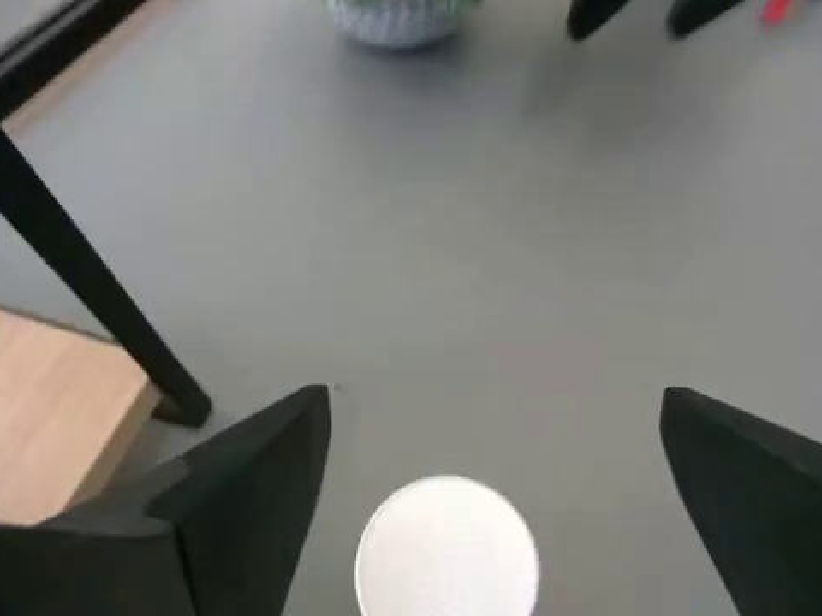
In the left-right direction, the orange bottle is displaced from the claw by 10 millimetres left.
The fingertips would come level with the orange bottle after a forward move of 12 millimetres.
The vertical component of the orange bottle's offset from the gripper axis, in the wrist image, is 46 millimetres down.
